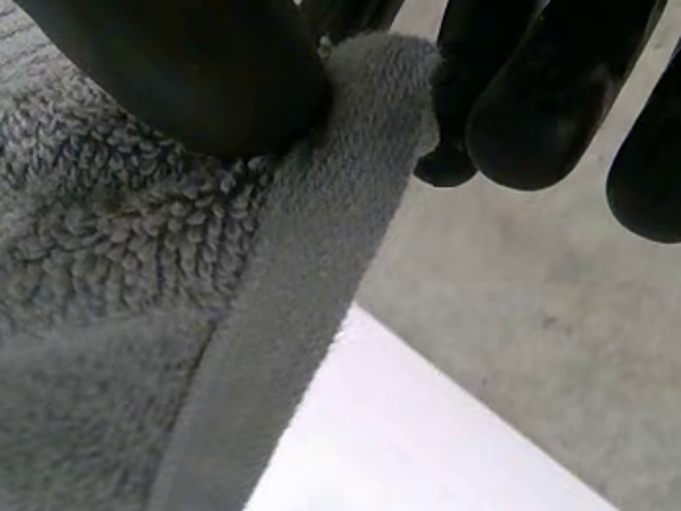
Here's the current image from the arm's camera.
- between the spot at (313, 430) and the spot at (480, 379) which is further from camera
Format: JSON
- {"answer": "spot at (480, 379)"}
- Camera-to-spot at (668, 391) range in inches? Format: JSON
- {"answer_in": 26.6}
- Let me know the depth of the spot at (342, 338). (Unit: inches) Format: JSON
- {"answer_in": 27.9}
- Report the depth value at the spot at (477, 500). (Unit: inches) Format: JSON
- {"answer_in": 22.9}
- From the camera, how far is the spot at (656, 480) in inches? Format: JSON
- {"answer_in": 27.3}
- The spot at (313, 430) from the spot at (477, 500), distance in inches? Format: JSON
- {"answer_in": 5.6}
